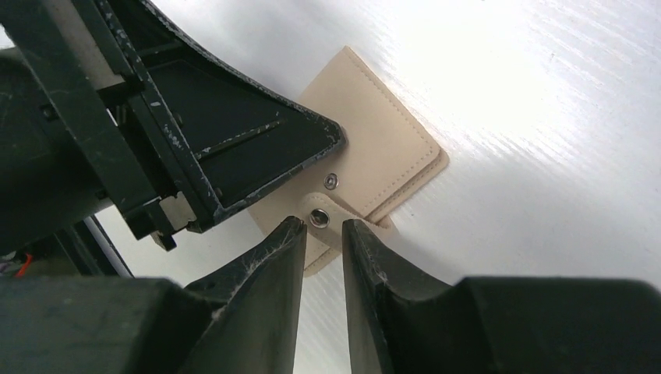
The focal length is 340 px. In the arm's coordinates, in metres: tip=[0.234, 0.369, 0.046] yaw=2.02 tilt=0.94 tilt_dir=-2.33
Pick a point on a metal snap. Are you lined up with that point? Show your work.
Metal snap: pixel (319, 220)
Spot straight below the gripper: (339, 221)
Gap right in the image ≈ -0.013 m
Gap up in the image ≈ 0.000 m
Image right, in the arm's axes = (cos(yaw), sin(yaw)) = (cos(2.02), sin(2.02)) = (-0.434, 0.901)
Image up, in the arm's axes = (-sin(yaw), cos(yaw)) = (-0.901, -0.434)
Move = gap right × image right + gap up × image up = -0.013 × (-0.434, 0.901) + 0.000 × (-0.901, -0.434) = (0.006, -0.012) m
Goal = tip + move = (0.234, 0.369) + (0.006, -0.012) = (0.240, 0.357) m
Length of the move = √(0.006² + (-0.012)²) = 0.013 m
Lined up (within 0.02 m)? 0.013 < 0.02, so yes
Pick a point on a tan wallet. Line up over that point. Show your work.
Tan wallet: pixel (363, 181)
Spot straight below the gripper: (339, 221)
Gap right in the image ≈ 0.006 m
Gap up in the image ≈ 0.020 m
Image right, in the arm's axes = (cos(yaw), sin(yaw)) = (cos(2.02), sin(2.02)) = (-0.434, 0.901)
Image up, in the arm's axes = (-sin(yaw), cos(yaw)) = (-0.901, -0.434)
Move = gap right × image right + gap up × image up = 0.006 × (-0.434, 0.901) + 0.020 × (-0.901, -0.434) = (-0.021, -0.003) m
Goal = tip + move = (0.234, 0.369) + (-0.021, -0.003) = (0.213, 0.366) m
Length of the move = √((-0.021)² + (-0.003)²) = 0.021 m
Lined up before the move (within 0.02 m)? 0.021 ≥ 0.02, so no
